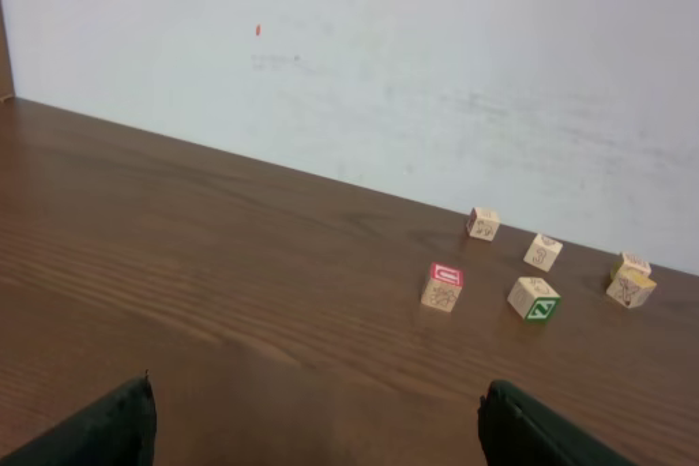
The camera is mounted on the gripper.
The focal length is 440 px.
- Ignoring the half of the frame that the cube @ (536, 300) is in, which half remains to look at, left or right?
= left
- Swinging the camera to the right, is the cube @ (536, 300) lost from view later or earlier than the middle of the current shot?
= later
